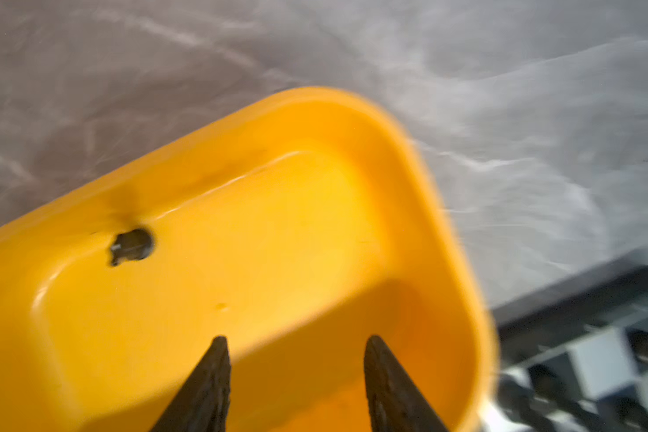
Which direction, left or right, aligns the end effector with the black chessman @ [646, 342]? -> right
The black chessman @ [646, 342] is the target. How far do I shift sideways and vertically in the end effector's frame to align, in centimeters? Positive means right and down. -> (20.9, 7.1)
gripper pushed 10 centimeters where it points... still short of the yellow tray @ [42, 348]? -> no
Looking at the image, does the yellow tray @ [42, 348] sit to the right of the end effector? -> no
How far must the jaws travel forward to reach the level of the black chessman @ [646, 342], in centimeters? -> 5.5
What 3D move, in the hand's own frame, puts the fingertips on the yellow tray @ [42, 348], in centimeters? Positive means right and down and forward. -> (-15.4, 7.6, 5.9)
